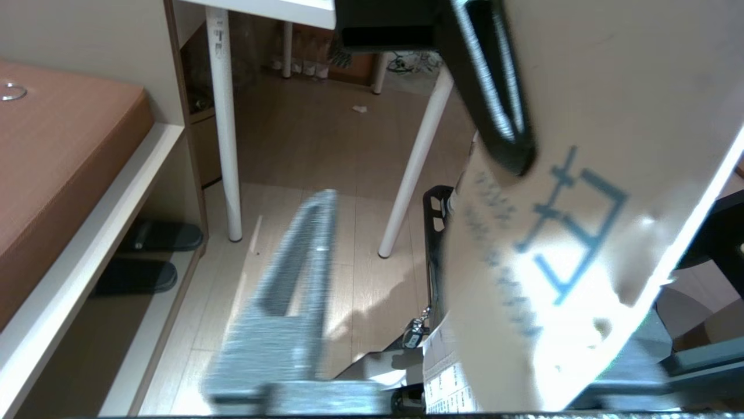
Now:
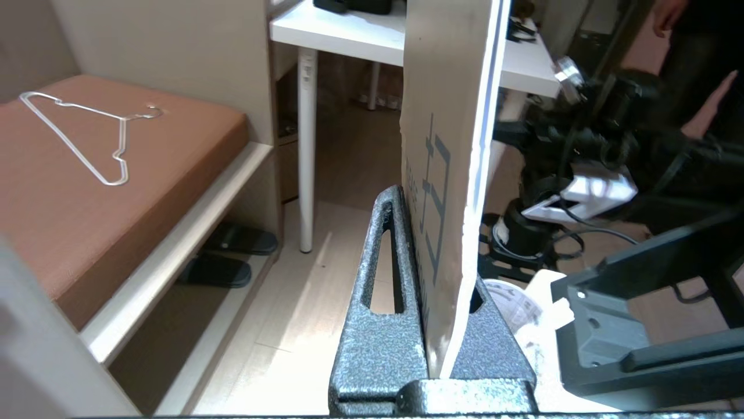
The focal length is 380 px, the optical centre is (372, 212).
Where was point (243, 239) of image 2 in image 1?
[161, 235]
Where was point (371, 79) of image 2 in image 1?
[284, 43]
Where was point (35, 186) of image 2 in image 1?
out of view
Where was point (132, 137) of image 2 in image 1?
out of view
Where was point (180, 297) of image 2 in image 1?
[91, 313]
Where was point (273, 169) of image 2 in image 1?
[188, 152]
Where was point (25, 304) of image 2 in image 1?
out of view
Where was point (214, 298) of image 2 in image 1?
[136, 308]
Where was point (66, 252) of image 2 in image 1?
out of view
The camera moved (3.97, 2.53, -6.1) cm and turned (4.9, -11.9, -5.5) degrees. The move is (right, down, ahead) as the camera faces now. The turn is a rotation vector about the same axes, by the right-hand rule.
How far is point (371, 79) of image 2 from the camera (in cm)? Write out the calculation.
Same point in image 1: (284, 43)
Lens distortion: small
Without the rotation = (284, 43) rotated by (-4.9, 11.9, 5.5) degrees = (380, 80)
Shift in x = 380 - 371 = 9 px, too small to triangulate
Depth ~ 190.3 cm
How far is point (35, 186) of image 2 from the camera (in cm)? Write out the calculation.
Same point in image 1: out of view, so can't triangulate
Depth ~ 61.2 cm
